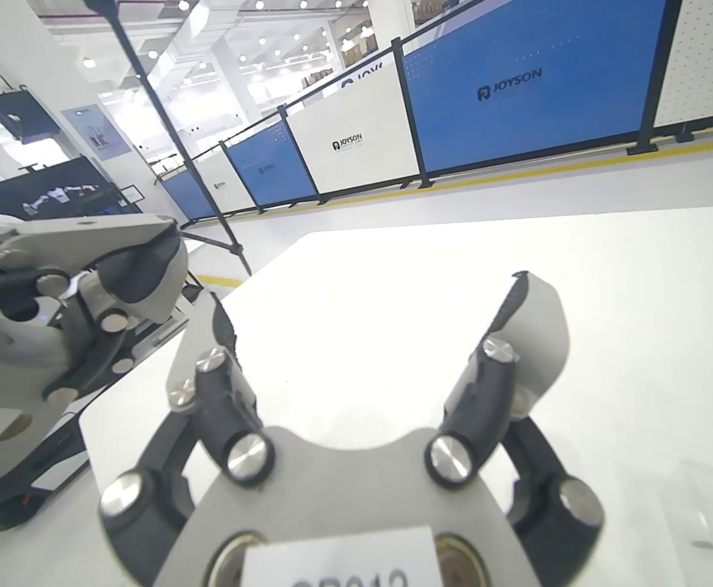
<question>Which has the larger distance to the camera, the spot at pixel column 213, row 120 or the spot at pixel column 575, row 106?</question>
<answer>The spot at pixel column 213, row 120</answer>
<question>how far is it the spot at pixel column 538, row 20 to the spot at pixel column 575, row 106
Give it in centimeters.</question>
<answer>54 centimetres</answer>
<question>Work out how far the spot at pixel column 301, row 233 is from the camera's viewpoint. Give it in centimeters.</question>
<answer>256 centimetres</answer>
<question>Tell me the distance from the camera to the spot at pixel column 538, row 20. Give it in centimeters.</question>
<answer>142 centimetres</answer>
<question>Can you measure the spot at pixel column 457, row 107 to the spot at pixel column 301, row 233? Give it in centimeters.</question>
<answer>167 centimetres</answer>
